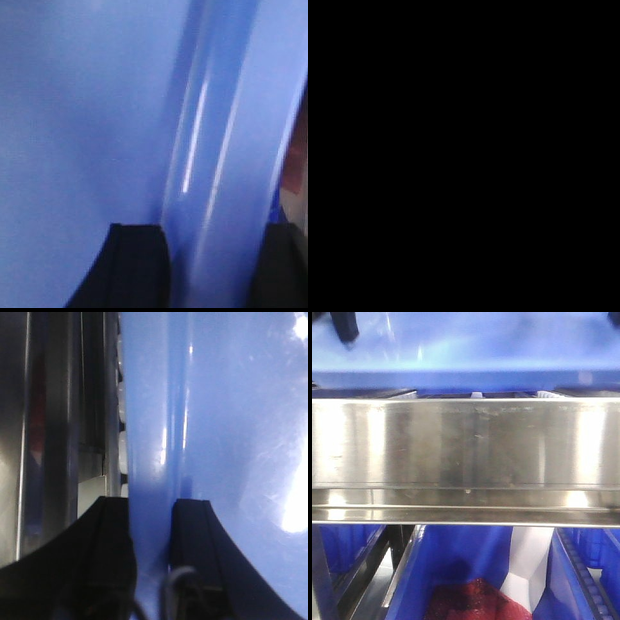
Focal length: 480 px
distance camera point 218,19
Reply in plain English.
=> The camera is 15.3 cm from point 218,19.
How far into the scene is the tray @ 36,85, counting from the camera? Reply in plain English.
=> I'd estimate 17.2 cm.
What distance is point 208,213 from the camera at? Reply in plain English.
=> I'd say 10.2 cm.
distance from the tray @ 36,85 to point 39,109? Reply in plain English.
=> That's roughly 0.8 cm.
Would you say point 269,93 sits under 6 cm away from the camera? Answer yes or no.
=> No
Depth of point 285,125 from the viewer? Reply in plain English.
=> 10.3 cm from the camera.
